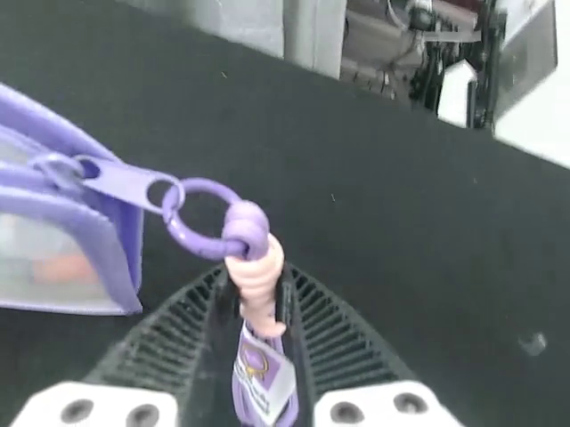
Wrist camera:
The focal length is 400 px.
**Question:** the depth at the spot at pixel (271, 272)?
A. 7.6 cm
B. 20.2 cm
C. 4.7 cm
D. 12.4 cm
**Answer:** D

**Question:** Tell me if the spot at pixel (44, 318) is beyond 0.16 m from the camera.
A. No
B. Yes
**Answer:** B

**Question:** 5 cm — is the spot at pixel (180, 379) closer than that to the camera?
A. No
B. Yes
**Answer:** A

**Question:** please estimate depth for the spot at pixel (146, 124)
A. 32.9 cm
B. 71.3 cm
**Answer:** A

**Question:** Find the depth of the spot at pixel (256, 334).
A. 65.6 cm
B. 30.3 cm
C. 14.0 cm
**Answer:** C

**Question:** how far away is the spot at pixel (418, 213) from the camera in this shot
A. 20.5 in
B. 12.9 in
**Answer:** B

